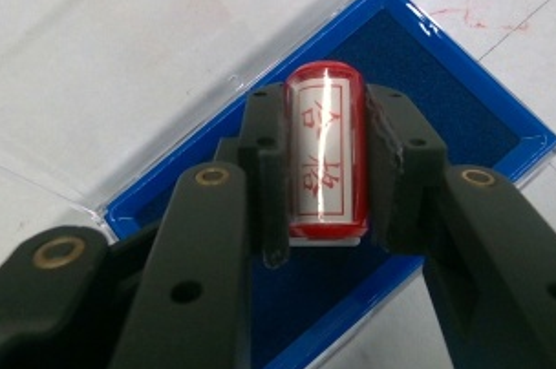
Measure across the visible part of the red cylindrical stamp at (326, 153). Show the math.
Real span ≈ 4.7 cm
Endpoints: (324, 61), (328, 238)
Span in the image = √((328 − 324)² + (238 − 61)²) = 177 px
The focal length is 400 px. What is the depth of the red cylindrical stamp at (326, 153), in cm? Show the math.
Depth = focal length × real span / span in the image = 400 × 4.7 / 177 = 10.6 cm
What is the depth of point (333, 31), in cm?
14.1
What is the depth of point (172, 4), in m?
0.170
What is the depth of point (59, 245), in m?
0.064
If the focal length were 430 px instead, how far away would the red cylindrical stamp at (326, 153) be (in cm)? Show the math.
Depth = focal length × real span / span in the image = 430 × 4.7 / 177 = 11.4 cm
